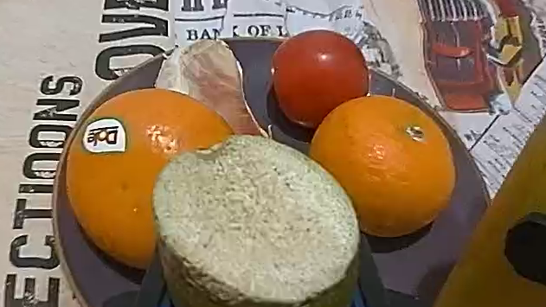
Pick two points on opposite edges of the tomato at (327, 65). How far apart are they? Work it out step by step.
Physical span ≈ 4.7 cm
Edges: (275, 101), (357, 46)
Apparent span = sqrt((357 - 275)^2 + (101 - 46)^2) = 99 px
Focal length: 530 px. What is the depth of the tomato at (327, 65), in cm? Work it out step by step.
Depth = focal length * physical span / apparent span = 530 * 4.7 / 99 = 25.2 cm
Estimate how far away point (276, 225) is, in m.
0.08
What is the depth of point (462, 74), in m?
0.32
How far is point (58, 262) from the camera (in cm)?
20.2
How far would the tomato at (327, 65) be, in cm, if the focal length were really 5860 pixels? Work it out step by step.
Depth = focal length * physical span / apparent span = 5860 * 4.7 / 99 = 278.2 cm
